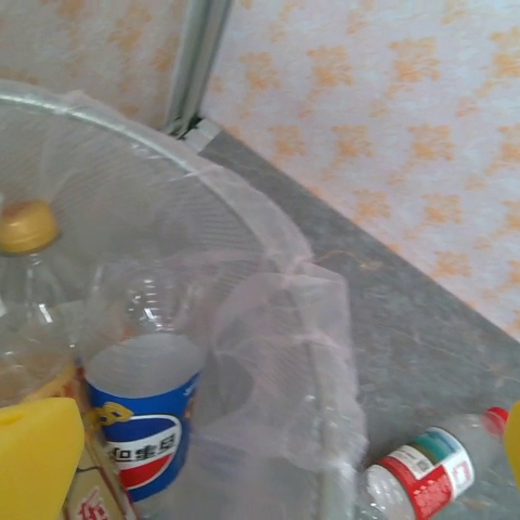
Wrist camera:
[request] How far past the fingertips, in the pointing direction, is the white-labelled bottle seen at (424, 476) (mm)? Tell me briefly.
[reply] That'd be 212 mm.
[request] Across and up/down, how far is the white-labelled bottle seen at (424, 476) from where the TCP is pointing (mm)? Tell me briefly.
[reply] Move 129 mm to the right and 296 mm down.
